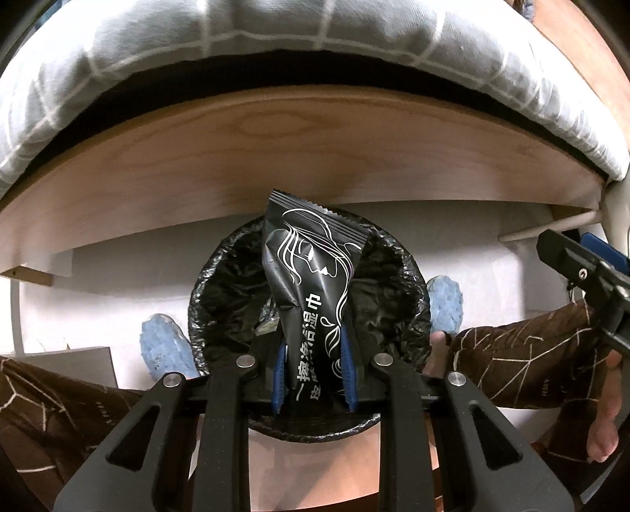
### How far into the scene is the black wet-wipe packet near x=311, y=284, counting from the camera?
10.5 cm.

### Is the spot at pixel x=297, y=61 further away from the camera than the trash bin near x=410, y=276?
Nope.

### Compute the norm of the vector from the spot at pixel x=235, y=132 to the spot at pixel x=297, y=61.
6.5 cm.

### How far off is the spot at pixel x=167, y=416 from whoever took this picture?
4.6 cm.

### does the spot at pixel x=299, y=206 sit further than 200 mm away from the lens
Nope.

